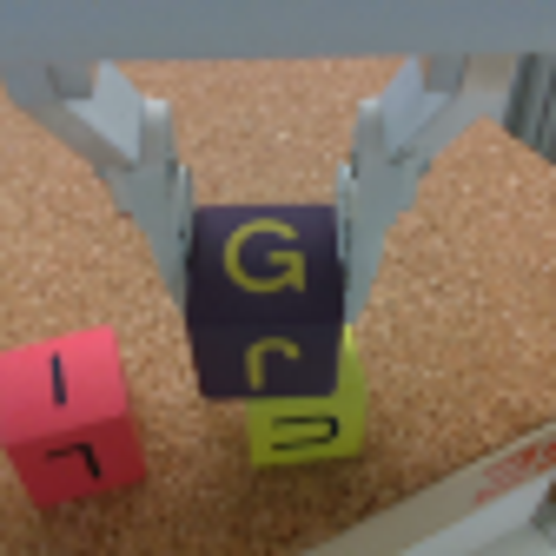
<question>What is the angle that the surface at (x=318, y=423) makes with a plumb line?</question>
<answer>3°</answer>
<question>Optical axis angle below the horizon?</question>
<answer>46°</answer>
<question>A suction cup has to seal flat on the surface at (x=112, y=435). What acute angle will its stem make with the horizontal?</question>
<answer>1°</answer>
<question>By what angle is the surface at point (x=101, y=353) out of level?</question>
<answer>2°</answer>
